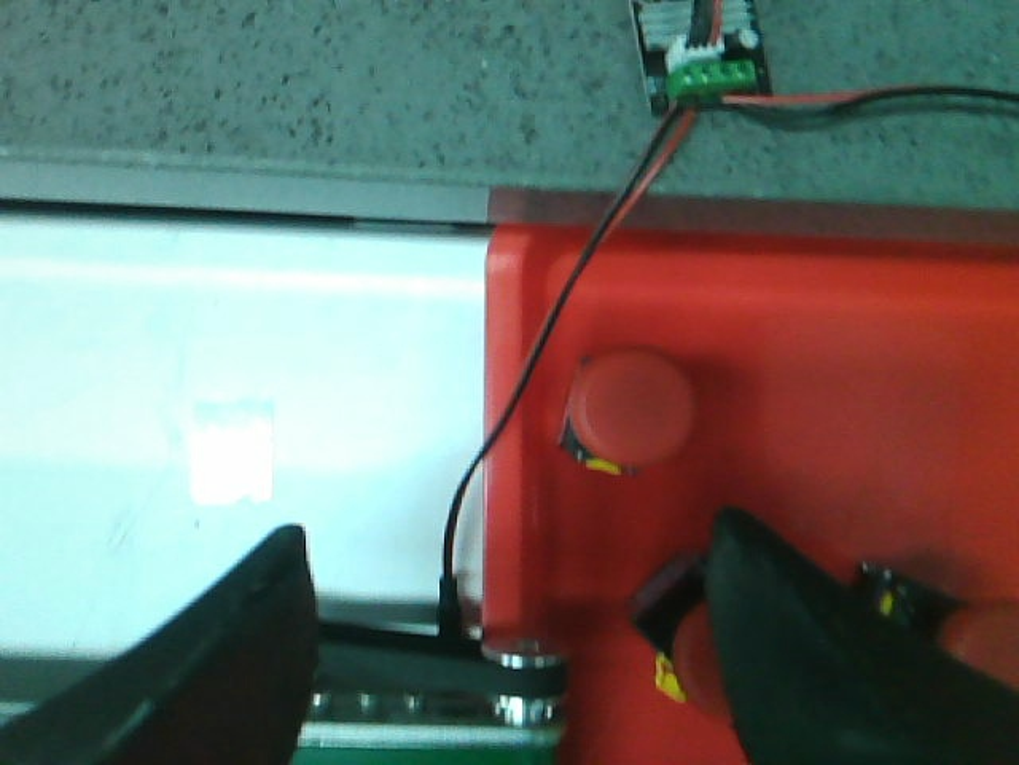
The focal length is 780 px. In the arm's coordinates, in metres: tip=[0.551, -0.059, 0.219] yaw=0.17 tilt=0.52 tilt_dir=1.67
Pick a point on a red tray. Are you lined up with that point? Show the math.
Red tray: at (851, 365)
Going straight down, the gripper lands at: (502, 532)
Gap right in the image: about 0.137 m
Gap up in the image: about 0.060 m
Image right, in the arm's axes = (cos(yaw), sin(yaw)) = (cos(0.17), sin(0.17)) = (0.986, 0.169)
Image up, in the arm's axes = (-sin(yaw), cos(yaw)) = (-0.169, 0.986)
Move = gap right * image right + gap up * image up = 0.137 * (0.986, 0.169) + 0.060 * (-0.169, 0.986) = (0.125, 0.082) m
Goal = tip + move = (0.551, -0.059) + (0.125, 0.082) = (0.676, 0.023) m
Length of the move = sqrt(0.125^2 + 0.082^2) = 0.149 m
Lined up (within 0.02 m)? 0.149 >= 0.02, so no
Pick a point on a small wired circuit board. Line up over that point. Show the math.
Small wired circuit board: at (691, 70)
Going straight down, the gripper lands at: (502, 532)
Gap right in the image: about 0.051 m
Gap up in the image: about 0.123 m
Image right, in the arm's axes = (cos(yaw), sin(yaw)) = (cos(0.17), sin(0.17)) = (0.986, 0.169)
Image up, in the arm's axes = (-sin(yaw), cos(yaw)) = (-0.169, 0.986)
Move = gap right * image right + gap up * image up = 0.051 * (0.986, 0.169) + 0.123 * (-0.169, 0.986) = (0.029, 0.130) m
Goal = tip + move = (0.551, -0.059) + (0.029, 0.130) = (0.580, 0.071) m
Length of the move = sqrt(0.029^2 + 0.130^2) = 0.133 m
Lined up before moving (within 0.02 m)? 0.133 >= 0.02, so no
